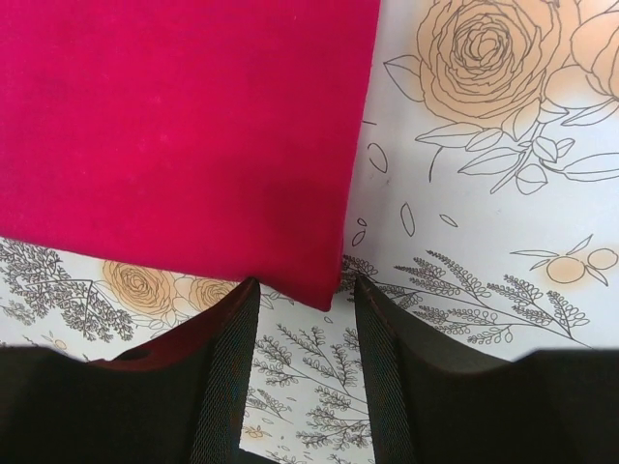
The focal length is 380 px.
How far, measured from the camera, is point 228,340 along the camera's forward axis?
9.3cm

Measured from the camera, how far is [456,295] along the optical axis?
0.14 metres

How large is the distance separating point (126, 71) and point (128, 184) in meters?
0.04

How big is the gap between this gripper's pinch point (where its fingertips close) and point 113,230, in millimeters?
79

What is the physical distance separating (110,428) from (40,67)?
0.13 metres

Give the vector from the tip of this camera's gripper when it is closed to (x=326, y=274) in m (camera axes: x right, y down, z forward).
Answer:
(0.007, -0.005, -0.010)

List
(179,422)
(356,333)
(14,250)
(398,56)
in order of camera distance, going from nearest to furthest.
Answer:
(179,422) → (398,56) → (356,333) → (14,250)

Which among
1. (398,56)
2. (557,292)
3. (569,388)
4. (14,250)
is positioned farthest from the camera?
(14,250)

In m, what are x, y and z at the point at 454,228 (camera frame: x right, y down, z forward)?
(0.050, -0.003, 0.131)

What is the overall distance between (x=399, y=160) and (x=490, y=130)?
0.03 meters

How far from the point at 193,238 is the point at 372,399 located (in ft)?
0.28

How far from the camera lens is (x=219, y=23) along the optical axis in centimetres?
11.1

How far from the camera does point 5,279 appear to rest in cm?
21.0

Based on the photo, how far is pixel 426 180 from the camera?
0.12m

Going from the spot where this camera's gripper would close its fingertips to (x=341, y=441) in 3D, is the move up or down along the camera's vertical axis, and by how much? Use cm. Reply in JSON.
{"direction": "down", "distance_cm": 9.1}

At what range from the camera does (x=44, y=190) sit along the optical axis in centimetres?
14.8

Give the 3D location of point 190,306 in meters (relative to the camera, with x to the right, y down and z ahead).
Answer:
(-0.058, 0.034, 0.182)

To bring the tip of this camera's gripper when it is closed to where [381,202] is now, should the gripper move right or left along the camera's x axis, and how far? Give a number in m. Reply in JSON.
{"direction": "right", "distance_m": 0.026}

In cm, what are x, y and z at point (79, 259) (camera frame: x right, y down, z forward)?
(-11.4, 1.2, 18.7)

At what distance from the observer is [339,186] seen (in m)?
0.12

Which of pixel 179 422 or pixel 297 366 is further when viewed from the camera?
pixel 297 366

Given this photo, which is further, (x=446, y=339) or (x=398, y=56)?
(x=398, y=56)

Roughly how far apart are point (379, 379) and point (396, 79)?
85 mm

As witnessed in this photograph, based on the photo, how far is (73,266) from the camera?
190 millimetres

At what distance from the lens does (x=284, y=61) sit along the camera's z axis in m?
0.11

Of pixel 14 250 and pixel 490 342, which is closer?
pixel 490 342

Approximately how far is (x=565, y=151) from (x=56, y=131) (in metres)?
0.17
